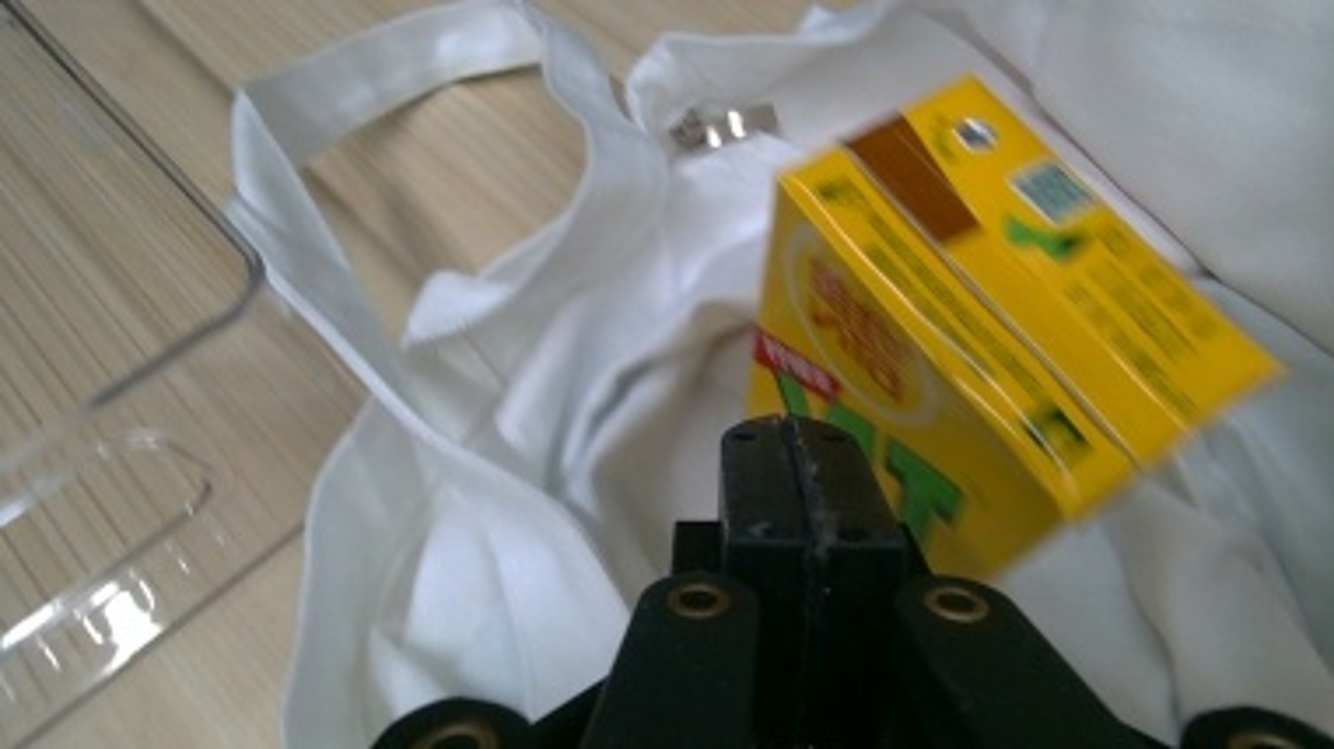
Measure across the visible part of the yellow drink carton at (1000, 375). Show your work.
Physical size ≈ 6.1 cm
Endpoints: (787, 171), (1119, 488)
Apparent size = √((1119 − 787)² + (488 − 171)²) = 459 px
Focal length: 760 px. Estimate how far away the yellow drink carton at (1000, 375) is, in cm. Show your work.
Depth = focal length × physical size ÷ apparent size = 760 × 6.1 ÷ 459 = 10.1 cm
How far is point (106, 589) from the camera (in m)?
0.19
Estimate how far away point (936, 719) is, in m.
0.06
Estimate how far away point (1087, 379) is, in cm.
9.6
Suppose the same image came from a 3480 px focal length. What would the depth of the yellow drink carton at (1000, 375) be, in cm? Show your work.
Depth = focal length × physical size ÷ apparent size = 3480 × 6.1 ÷ 459 = 46.2 cm
